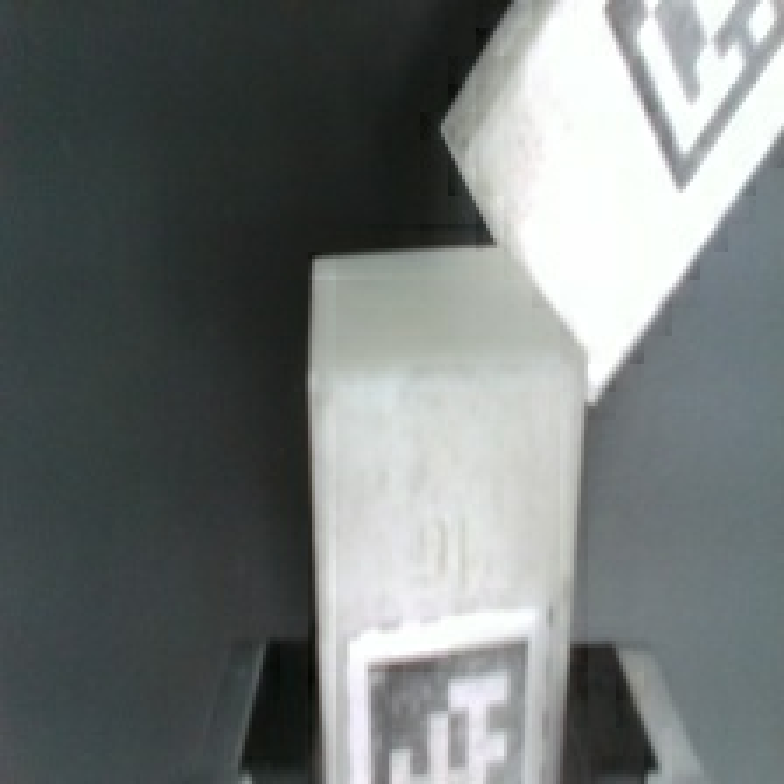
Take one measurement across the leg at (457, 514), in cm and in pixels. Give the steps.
Actual span ~ 3.2 cm
Edges: (313, 514), (575, 514)
Span in pixels = 575 - 313 = 262 px
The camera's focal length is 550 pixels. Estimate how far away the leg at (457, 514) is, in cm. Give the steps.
Distance = focal length * actual span / span in pixels = 550 * 3.2 / 262 = 6.7 cm
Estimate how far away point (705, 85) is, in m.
0.081
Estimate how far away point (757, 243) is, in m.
0.117
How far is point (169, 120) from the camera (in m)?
0.107
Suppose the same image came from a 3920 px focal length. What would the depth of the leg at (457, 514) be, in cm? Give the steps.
Distance = focal length * actual span / span in pixels = 3920 * 3.2 / 262 = 47.9 cm
